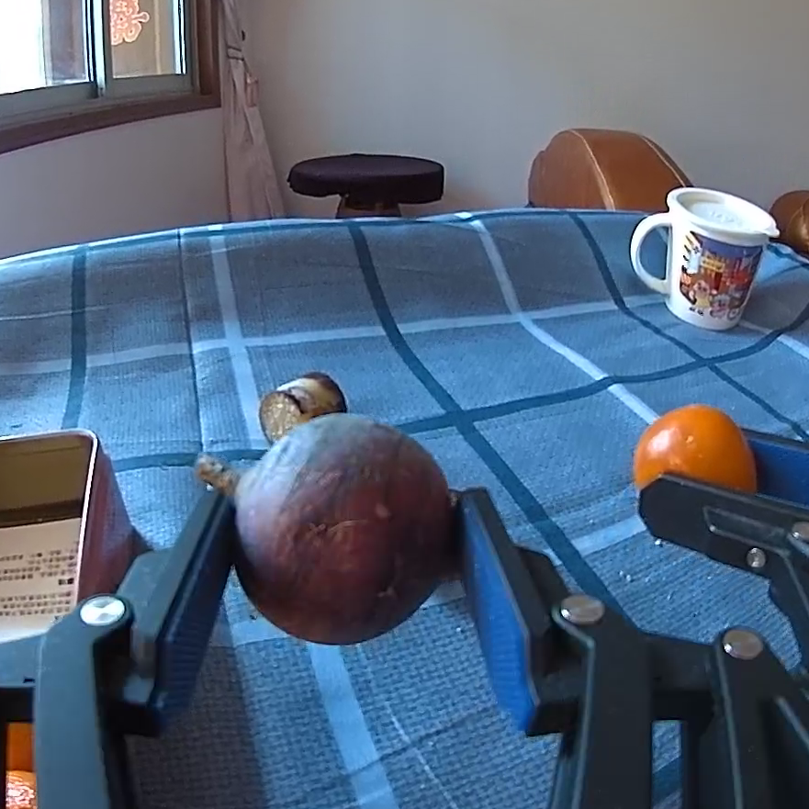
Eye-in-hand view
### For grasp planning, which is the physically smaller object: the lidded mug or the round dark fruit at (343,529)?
The round dark fruit

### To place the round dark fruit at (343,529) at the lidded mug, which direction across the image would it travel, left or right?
Right

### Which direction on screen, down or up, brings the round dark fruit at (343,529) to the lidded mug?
Up

